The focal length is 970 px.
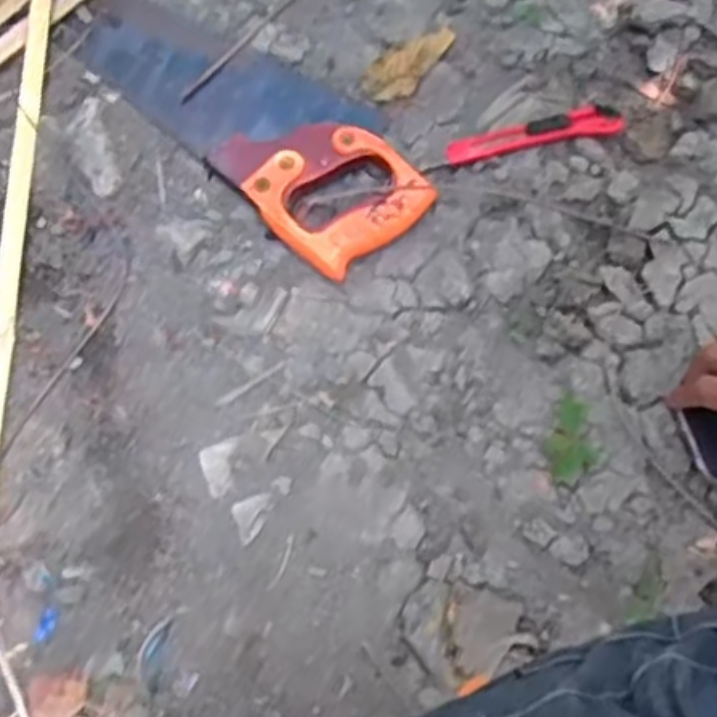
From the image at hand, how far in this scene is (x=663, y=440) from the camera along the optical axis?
2.332 ft

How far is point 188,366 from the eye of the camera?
2.406 feet

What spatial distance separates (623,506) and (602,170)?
26.3 cm

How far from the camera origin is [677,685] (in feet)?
1.247

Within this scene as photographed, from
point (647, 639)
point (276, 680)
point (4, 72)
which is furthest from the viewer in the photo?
point (4, 72)

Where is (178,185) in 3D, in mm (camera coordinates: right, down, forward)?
(-144, -139, 767)

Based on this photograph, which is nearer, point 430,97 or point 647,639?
point 647,639

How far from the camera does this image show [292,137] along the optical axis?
77.7 centimetres

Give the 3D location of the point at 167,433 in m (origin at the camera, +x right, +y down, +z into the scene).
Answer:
(-0.144, 0.057, 0.730)

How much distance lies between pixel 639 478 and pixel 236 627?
31.2 cm

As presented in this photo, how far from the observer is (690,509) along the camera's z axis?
2.328 feet

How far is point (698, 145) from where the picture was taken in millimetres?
776

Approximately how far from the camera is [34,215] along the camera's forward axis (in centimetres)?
75.3

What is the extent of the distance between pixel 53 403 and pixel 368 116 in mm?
345

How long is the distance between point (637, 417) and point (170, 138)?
426mm

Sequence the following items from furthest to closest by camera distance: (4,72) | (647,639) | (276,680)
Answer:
(4,72)
(276,680)
(647,639)

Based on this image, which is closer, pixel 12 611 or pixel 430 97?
pixel 12 611

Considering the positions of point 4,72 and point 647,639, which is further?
point 4,72

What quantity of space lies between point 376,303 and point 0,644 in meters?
0.371

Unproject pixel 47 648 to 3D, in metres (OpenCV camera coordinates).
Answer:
(-0.225, 0.210, 0.701)

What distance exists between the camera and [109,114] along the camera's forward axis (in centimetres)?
76.9

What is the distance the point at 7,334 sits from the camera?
0.738m

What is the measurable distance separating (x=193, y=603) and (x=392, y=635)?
0.481ft
